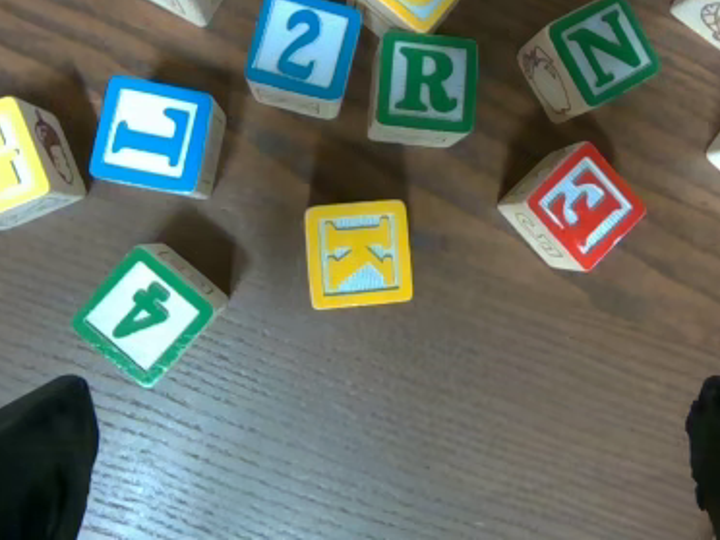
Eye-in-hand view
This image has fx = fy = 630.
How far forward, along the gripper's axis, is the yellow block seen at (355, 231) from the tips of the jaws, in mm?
91
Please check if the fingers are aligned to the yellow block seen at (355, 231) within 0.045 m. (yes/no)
Yes.
